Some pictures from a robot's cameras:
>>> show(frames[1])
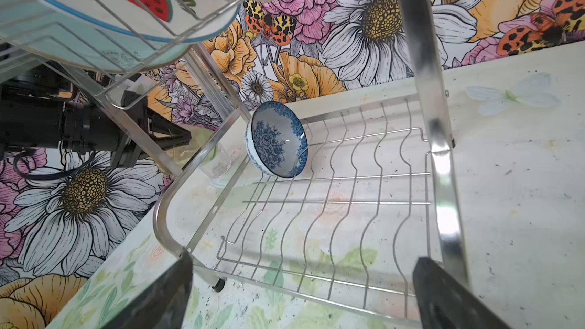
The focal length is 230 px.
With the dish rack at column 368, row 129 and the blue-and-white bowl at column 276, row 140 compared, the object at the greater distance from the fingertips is the dish rack.
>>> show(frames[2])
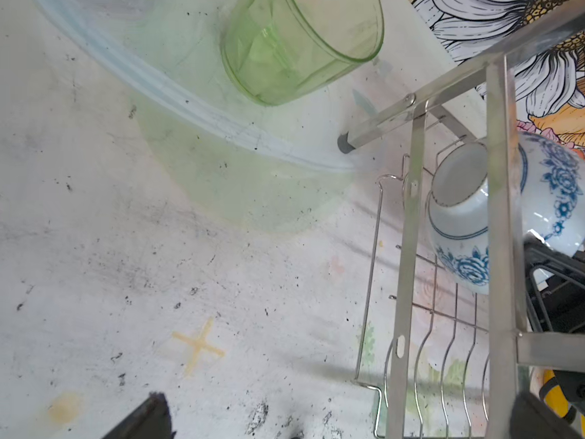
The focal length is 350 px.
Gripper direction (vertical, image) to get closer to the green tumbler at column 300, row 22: up.
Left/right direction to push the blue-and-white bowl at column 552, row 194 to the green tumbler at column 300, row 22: left.
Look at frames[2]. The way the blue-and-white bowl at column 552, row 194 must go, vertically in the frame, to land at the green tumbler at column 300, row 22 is up.
